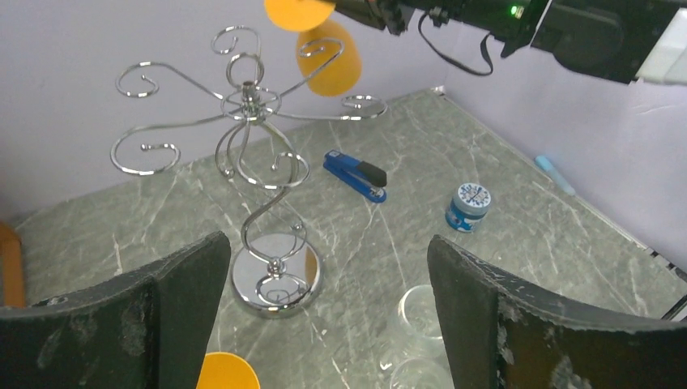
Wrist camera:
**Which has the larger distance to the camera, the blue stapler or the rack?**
The blue stapler

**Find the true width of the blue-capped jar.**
About 61 mm

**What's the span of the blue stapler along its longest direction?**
About 141 mm

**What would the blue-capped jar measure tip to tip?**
About 89 mm

